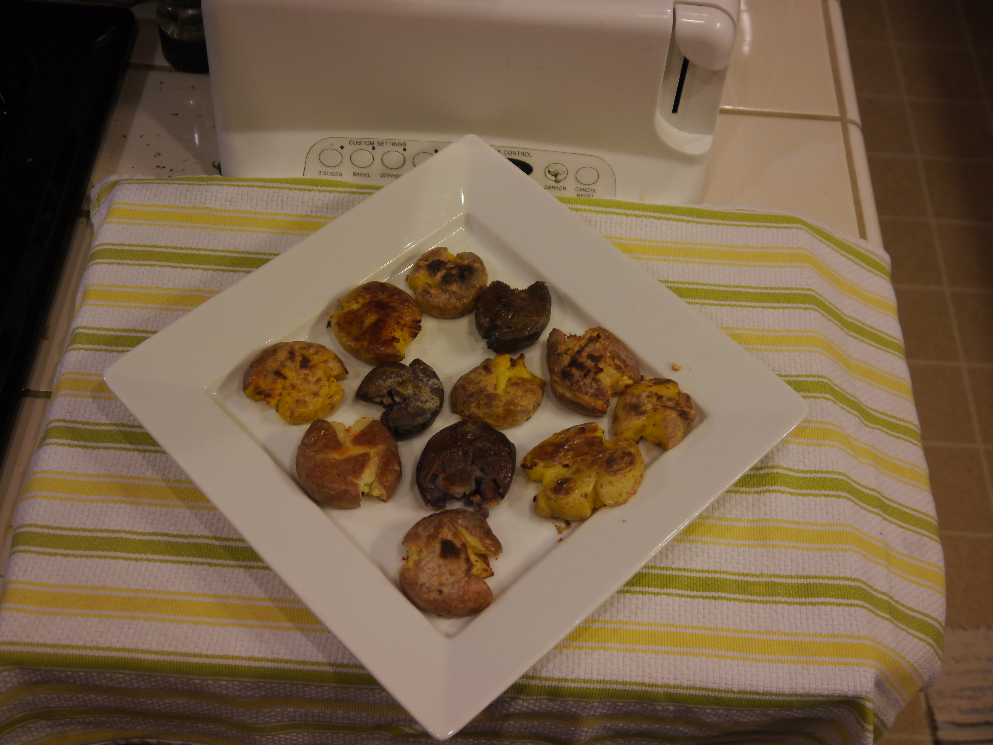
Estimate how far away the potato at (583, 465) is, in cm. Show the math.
Endpoints: (521, 466), (644, 466)
True size ≈ 7.3 cm
Apparent size = 644 − 521 = 123 px
Focal length ≈ 1320 px
Distance = focal length × true size ÷ apparent size = 1320 × 7.3 ÷ 123 = 78.3 cm
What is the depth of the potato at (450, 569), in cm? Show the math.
Endpoints: (450, 509), (450, 617)
True size ≈ 6.2 cm
Apparent size = 617 − 509 = 108 px
Distance = focal length × true size ÷ apparent size = 1320 × 6.2 ÷ 108 = 75.8 cm
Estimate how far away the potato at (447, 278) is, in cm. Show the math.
Endpoints: (407, 281), (487, 281)
True size ≈ 5.3 cm
Apparent size = 487 − 407 = 80 px
Distance = focal length × true size ÷ apparent size = 1320 × 5.3 ÷ 80 = 87.5 cm
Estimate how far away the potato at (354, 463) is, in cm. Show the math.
Endpoints: (295, 462), (400, 462)
True size ≈ 6.3 cm
Apparent size = 400 − 295 = 105 px
Distance = focal length × true size ÷ apparent size = 1320 × 6.3 ÷ 105 = 79.2 cm
